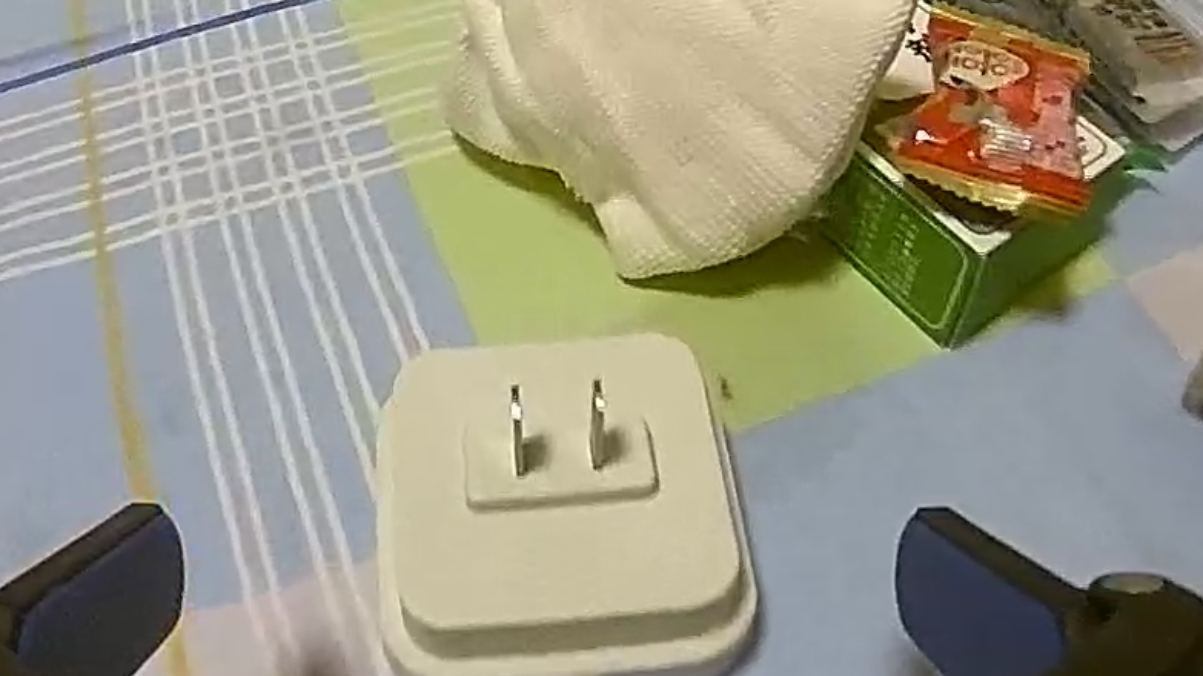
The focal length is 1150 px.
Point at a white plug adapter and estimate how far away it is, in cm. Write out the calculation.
Pixel: (567, 518)
Endpoints: (377, 536), (741, 507)
Size in the image = sqrt((741 - 377)**2 + (536 - 507)**2) = 365 px
Real size ~ 6.4 cm
Depth = focal length * real size / size in the image = 1150 * 6.4 / 365 = 20.2 cm
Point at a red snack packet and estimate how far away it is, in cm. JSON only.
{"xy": [1005, 111], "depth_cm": 23.0}
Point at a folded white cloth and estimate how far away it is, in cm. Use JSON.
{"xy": [675, 57], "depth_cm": 23.5}
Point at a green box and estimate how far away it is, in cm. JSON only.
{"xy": [959, 249], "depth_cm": 22.8}
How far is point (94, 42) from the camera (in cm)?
31.5
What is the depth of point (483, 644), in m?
0.187
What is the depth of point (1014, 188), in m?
0.222
